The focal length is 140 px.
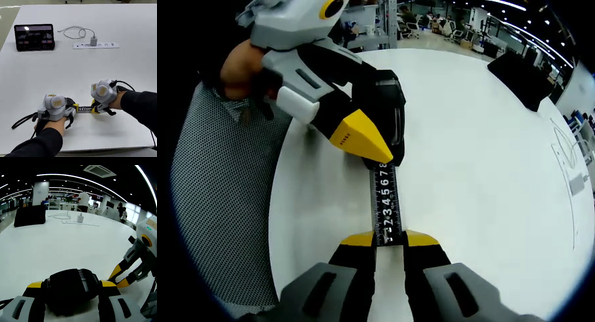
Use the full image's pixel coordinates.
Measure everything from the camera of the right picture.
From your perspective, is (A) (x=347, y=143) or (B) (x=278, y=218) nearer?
(A) (x=347, y=143)

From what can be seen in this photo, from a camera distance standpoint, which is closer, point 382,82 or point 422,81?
point 382,82

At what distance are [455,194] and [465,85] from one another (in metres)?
0.253

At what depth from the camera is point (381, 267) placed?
0.357ft

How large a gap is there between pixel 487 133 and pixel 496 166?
0.194 ft

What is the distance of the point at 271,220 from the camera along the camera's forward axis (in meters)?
0.129

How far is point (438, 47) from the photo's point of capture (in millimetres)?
2275

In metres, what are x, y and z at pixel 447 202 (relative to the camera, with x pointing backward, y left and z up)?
(-0.136, -0.065, -0.039)

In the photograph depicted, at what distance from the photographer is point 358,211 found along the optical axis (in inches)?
5.37

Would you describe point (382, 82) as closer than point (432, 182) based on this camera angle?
Yes

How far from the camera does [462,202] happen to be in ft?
0.439

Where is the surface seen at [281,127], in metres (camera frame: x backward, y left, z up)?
(-0.200, 0.186, 0.066)

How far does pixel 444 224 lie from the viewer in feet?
0.411

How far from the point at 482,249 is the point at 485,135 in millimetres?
160

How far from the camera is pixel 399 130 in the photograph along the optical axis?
113 mm

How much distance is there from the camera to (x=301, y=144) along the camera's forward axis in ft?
0.596

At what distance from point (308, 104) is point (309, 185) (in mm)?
105
